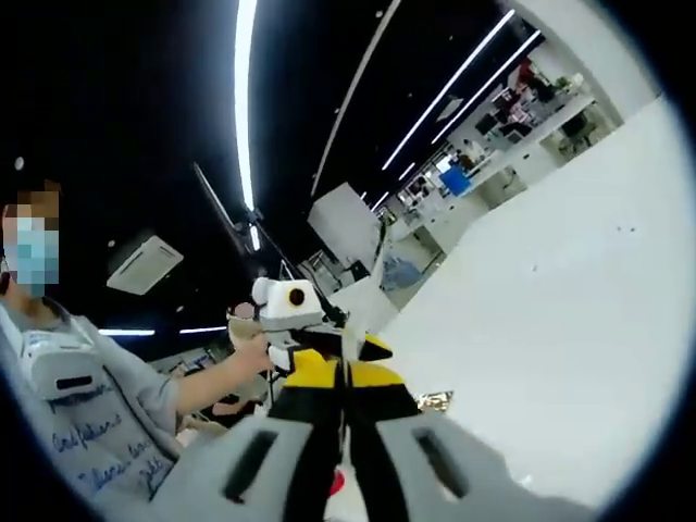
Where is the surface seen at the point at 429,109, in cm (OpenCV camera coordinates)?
(179.5, -326.9, 394.9)

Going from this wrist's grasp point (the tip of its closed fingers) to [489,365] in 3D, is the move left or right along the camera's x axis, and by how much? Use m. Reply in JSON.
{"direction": "right", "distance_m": 0.187}

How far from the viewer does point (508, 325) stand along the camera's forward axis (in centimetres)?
28.0

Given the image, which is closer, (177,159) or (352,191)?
(177,159)

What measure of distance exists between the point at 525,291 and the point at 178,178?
8.862 ft

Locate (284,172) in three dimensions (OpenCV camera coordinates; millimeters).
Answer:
(-959, -1355, 3276)

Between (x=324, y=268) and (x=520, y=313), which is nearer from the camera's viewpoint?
(x=520, y=313)

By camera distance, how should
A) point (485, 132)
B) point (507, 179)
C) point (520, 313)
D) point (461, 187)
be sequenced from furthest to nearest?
point (485, 132) > point (507, 179) > point (461, 187) > point (520, 313)

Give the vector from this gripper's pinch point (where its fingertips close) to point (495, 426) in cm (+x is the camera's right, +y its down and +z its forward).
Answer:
(14.7, 12.2, 2.6)

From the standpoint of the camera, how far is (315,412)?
0.065m

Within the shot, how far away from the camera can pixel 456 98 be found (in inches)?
155.44

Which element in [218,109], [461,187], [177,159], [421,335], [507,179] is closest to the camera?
[421,335]

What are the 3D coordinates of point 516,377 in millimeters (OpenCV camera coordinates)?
(203, 141, 189)

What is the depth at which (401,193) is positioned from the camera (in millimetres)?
5155

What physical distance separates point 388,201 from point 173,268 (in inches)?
183.85

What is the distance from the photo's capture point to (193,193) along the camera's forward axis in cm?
212.6

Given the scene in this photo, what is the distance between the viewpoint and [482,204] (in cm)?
242.0

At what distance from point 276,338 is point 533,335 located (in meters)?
0.339

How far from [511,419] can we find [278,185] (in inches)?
150.61

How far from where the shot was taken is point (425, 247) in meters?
3.742

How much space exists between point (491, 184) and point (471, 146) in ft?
8.038

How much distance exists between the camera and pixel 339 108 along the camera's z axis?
2.680 m

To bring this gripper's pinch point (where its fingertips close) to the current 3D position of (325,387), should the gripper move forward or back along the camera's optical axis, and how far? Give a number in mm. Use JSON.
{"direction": "back", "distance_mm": 48}

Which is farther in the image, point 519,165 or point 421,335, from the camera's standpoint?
point 519,165

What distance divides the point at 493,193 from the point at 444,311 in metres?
2.936

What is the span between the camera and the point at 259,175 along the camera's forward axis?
2.937m

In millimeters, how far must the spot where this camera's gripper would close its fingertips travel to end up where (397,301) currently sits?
3366
